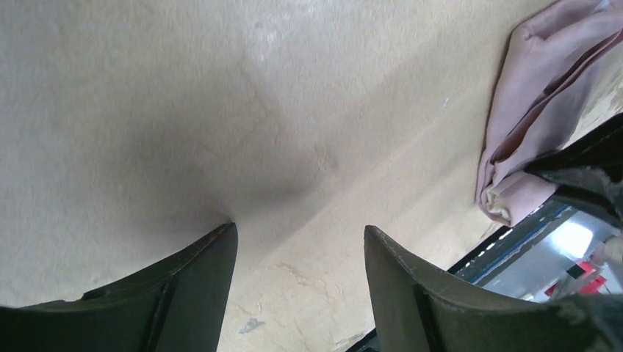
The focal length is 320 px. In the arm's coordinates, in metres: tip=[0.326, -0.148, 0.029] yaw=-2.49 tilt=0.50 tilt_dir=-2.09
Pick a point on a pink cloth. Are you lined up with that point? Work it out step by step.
Pink cloth: at (563, 40)
Spot straight below the gripper: (285, 206)
Error right in the picture ≈ 0.161 m
Error up in the picture ≈ 0.067 m
Picture right, in the arm's axes = (cos(yaw), sin(yaw)) = (cos(-2.49), sin(-2.49)) = (-0.795, -0.606)
Picture up, in the arm's axes = (-sin(yaw), cos(yaw)) = (0.606, -0.795)
Move = error right × picture right + error up × picture up = 0.161 × (-0.795, -0.606) + 0.067 × (0.606, -0.795) = (-0.087, -0.151) m
New position = tip + move = (0.326, -0.148) + (-0.087, -0.151) = (0.239, -0.299) m
Length of the move = √((-0.087)² + (-0.151)²) = 0.174 m
Lined up (within 0.02 m)? 0.174 ≥ 0.02, so no
